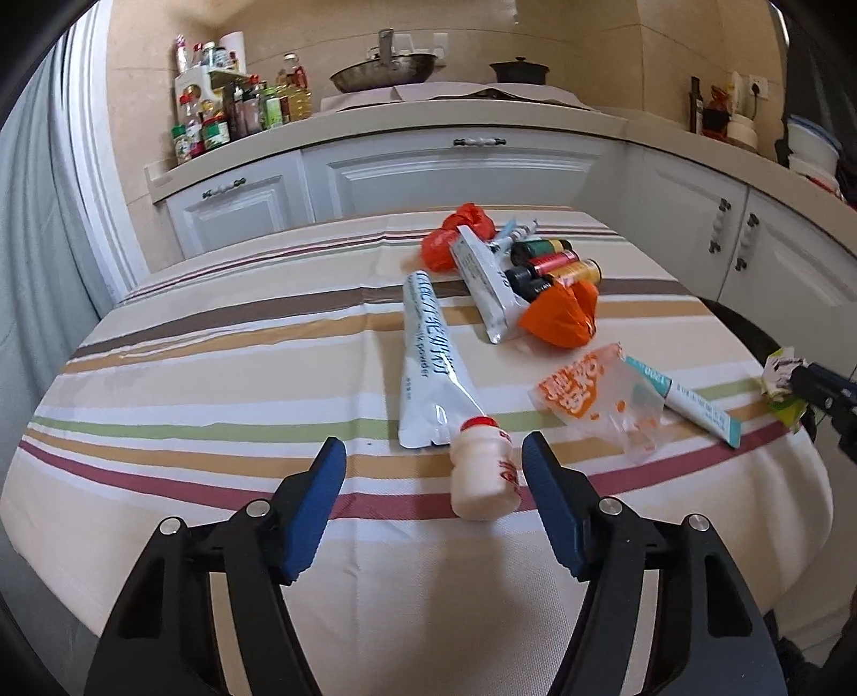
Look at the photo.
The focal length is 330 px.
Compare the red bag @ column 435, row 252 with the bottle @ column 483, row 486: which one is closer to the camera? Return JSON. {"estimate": "bottle"}
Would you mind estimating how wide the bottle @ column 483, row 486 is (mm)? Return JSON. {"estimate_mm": 22}
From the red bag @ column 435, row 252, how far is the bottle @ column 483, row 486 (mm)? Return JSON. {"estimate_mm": 206}
